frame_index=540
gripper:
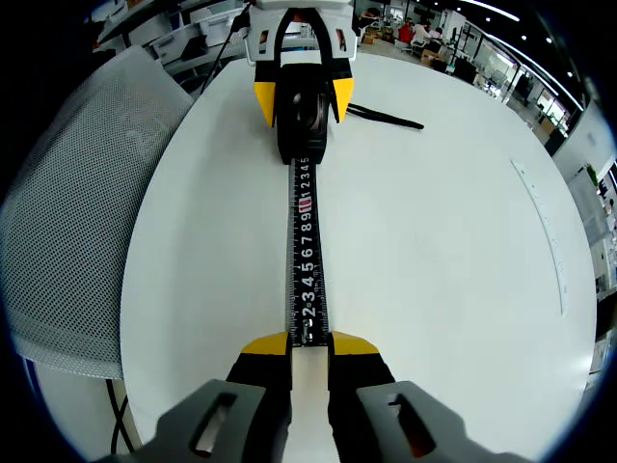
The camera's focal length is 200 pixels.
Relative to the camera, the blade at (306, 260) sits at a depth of 137mm.
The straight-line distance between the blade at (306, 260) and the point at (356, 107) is 213mm.
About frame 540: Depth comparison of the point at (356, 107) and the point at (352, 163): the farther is the point at (356, 107).
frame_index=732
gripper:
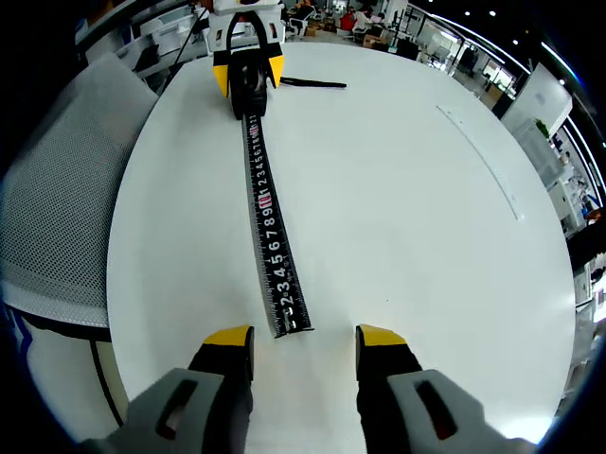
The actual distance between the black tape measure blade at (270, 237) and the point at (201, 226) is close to 63mm.
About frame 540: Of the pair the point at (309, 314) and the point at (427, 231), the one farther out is the point at (427, 231).
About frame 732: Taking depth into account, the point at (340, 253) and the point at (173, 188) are 172mm apart.
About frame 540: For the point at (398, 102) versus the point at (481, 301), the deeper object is the point at (398, 102).
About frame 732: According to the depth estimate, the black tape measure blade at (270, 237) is 149mm from the camera.
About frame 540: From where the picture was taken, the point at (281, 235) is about 153mm away.
